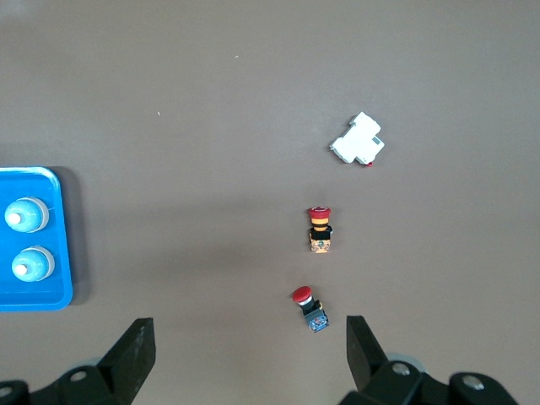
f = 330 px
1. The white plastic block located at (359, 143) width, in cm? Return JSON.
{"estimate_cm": 8.0}
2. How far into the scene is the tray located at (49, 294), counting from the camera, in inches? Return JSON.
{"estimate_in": 24.0}
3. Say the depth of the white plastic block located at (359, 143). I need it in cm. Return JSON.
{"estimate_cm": 54.1}
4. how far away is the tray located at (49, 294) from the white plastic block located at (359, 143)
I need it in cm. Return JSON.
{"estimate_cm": 63.0}
